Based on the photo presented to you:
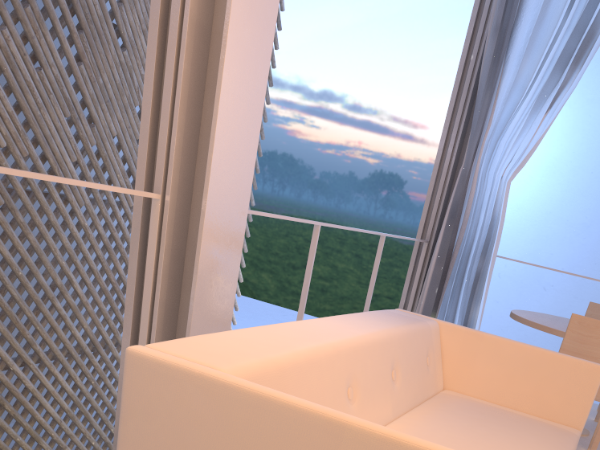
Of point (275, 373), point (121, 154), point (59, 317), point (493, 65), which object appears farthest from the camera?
point (121, 154)

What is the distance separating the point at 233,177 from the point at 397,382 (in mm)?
488

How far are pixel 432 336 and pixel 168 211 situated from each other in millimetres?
604

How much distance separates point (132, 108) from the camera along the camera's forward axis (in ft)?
12.7

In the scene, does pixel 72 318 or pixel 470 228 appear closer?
pixel 470 228

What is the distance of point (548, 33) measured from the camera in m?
2.88

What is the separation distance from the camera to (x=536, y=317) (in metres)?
2.30

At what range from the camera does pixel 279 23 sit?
5.39 metres

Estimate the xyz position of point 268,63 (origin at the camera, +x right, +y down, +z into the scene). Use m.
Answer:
(-0.05, -0.27, 1.43)

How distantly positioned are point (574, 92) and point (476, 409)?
815 centimetres

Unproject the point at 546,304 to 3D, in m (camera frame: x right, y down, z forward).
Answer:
(3.15, 0.93, 8.65)

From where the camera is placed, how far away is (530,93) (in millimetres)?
2946

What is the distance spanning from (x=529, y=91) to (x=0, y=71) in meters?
2.07

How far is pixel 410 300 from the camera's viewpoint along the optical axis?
9.93ft

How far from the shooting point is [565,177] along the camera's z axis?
8.72 metres

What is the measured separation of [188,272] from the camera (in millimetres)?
1402

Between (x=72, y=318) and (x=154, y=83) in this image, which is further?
(x=72, y=318)

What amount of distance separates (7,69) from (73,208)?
663 millimetres

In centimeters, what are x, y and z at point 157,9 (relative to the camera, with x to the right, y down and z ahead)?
(-24, -33, 136)

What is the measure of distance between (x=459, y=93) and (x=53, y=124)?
5.69ft

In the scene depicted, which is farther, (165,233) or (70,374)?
(70,374)

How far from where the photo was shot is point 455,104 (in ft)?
9.94

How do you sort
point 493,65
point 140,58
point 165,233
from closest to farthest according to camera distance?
point 165,233 < point 493,65 < point 140,58
